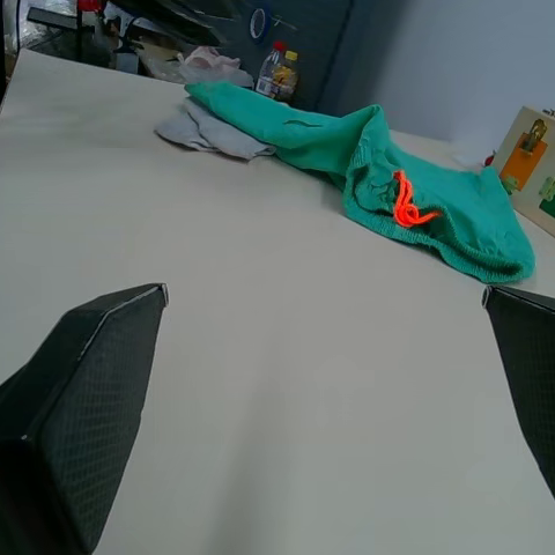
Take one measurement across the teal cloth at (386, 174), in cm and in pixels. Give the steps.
Actual size: about 40.1 cm
Edge pixels: (219, 82), (533, 255)
Size in the image = sqrt((533 - 219)^2 + (255 - 82)^2) = 359 px
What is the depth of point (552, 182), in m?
0.612
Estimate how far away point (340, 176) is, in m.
0.494
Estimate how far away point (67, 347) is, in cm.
6.6
